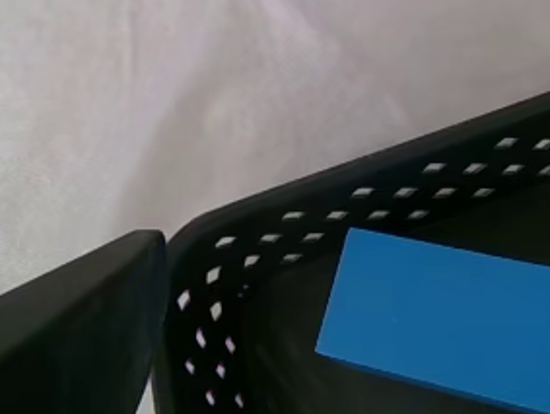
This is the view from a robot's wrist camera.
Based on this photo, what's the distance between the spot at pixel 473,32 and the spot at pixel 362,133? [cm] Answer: 5.9 centimeters
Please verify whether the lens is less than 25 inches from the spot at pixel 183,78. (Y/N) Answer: Y
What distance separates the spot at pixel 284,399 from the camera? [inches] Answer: 10.5 inches
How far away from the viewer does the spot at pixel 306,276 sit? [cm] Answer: 27.3 centimeters
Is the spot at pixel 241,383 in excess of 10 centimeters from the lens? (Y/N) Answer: Y
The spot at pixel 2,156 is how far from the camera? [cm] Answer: 33.8 centimeters
